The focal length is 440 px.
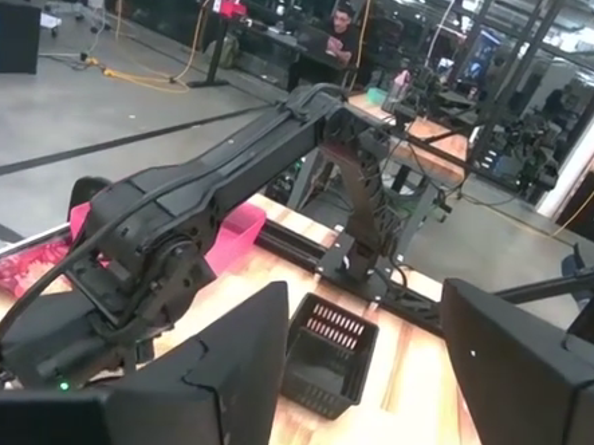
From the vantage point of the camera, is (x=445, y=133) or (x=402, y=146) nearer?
(x=402, y=146)

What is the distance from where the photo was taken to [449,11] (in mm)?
3762

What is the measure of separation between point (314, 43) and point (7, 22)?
8.231 ft

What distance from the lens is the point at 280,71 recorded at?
4935 millimetres

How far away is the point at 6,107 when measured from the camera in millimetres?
2855

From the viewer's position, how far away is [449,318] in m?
0.097

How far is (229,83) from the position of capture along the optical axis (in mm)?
5189

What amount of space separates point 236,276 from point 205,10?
193.90 inches

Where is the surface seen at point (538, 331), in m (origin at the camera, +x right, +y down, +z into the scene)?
(0.042, 0.019, 0.072)

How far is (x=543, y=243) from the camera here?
158.33 inches

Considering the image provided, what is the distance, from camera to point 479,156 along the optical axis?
2.218 m

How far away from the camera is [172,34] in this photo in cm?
519.1

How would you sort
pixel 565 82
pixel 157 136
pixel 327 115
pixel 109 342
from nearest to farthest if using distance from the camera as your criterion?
1. pixel 109 342
2. pixel 327 115
3. pixel 157 136
4. pixel 565 82

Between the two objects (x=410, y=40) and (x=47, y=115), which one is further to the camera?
(x=410, y=40)

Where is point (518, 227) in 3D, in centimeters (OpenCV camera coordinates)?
(225.6, 4.8, 424.2)

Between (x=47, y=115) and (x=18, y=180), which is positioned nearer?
(x=18, y=180)

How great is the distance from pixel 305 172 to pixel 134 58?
355.7 cm

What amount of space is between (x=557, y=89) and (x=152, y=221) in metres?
4.678

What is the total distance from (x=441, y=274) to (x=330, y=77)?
2627 millimetres

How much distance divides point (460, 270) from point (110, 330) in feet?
9.427

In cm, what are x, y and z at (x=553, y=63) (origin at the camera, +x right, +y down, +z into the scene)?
(243.3, -151.0, 390.4)

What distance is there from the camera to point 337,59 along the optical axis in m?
4.238

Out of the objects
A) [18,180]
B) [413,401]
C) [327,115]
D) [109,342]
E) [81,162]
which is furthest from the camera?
[81,162]
